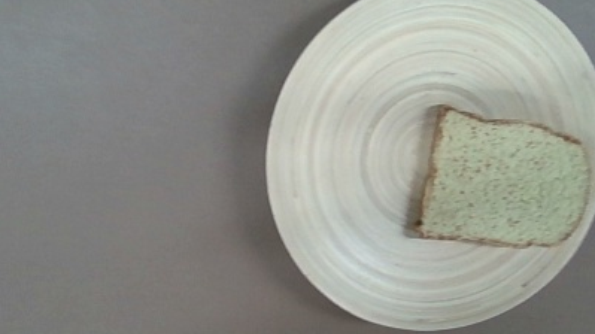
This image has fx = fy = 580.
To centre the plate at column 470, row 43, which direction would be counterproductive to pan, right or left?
left

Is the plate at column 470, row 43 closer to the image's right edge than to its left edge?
yes

